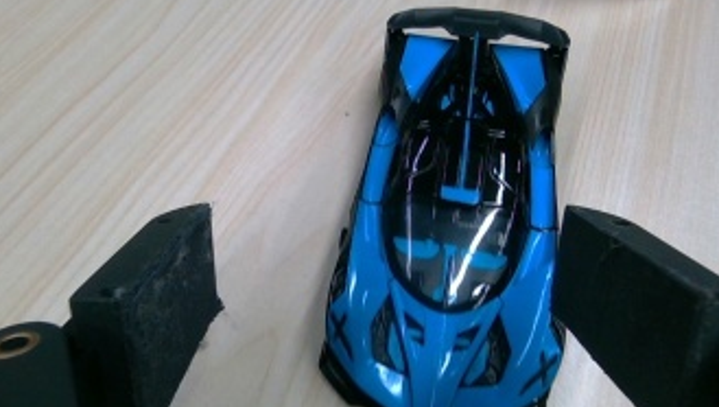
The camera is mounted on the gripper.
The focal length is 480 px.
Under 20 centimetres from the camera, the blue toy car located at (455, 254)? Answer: Yes
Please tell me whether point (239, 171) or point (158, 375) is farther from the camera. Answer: Point (239, 171) sits farther back.
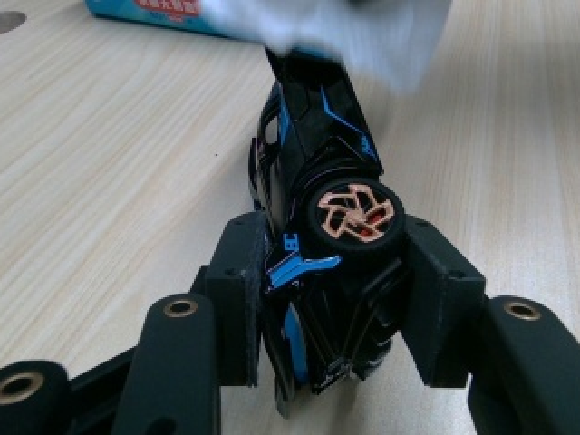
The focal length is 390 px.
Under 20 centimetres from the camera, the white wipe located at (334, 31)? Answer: Yes
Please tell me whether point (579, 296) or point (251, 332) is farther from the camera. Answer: Point (579, 296) sits farther back.
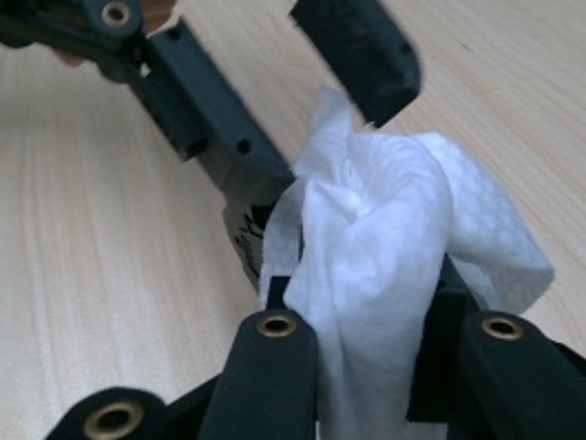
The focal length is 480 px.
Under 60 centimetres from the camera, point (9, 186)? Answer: Yes
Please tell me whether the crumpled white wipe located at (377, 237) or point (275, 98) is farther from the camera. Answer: Point (275, 98) sits farther back.
